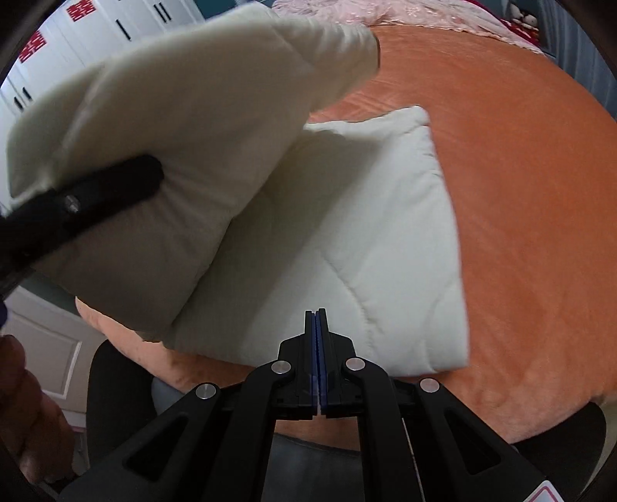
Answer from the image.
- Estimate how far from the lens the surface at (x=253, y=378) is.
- Approximately 7.1 centimeters
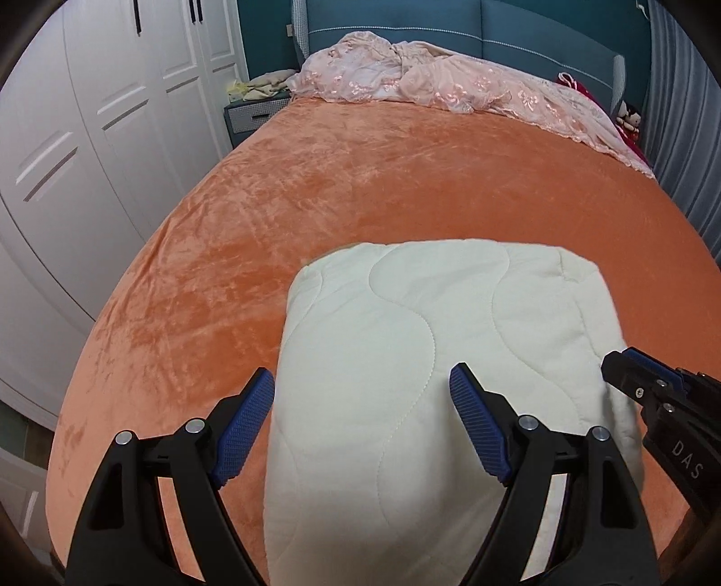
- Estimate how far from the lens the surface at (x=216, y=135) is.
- Approximately 123.5 centimeters
